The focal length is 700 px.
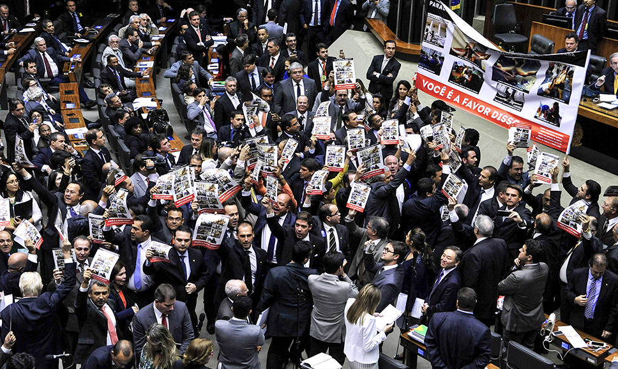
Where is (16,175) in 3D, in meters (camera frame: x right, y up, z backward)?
(-3.40, 0.10, -8.13)

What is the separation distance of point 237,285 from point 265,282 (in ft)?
1.26

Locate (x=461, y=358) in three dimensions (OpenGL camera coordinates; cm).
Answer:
(125, -143, -580)

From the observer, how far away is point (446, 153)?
27.5 feet

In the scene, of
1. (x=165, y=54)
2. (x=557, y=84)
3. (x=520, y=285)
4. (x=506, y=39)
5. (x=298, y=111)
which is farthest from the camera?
(x=165, y=54)

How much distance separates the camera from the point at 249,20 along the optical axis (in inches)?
603

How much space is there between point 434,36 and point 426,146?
169 centimetres

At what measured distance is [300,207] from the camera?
8542mm

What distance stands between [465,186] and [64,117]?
6897mm

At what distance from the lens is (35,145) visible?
998 cm

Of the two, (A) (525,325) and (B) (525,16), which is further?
(B) (525,16)

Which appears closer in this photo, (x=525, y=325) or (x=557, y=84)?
(x=525, y=325)

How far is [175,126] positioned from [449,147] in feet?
20.2

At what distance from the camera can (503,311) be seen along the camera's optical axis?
7.07 m

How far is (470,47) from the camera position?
9.28 metres

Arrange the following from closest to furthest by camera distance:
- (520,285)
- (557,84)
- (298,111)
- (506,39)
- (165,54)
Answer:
(520,285) → (557,84) → (298,111) → (506,39) → (165,54)

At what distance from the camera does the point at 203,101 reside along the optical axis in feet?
34.6

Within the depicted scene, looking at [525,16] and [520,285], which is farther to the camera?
[525,16]

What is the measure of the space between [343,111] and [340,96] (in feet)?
1.06

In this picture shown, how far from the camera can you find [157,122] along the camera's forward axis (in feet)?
33.6

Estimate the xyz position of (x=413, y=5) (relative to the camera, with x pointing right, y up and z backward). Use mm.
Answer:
(2193, 3762, -14712)

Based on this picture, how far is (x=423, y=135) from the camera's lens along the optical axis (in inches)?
349

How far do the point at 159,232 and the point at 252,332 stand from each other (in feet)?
7.17
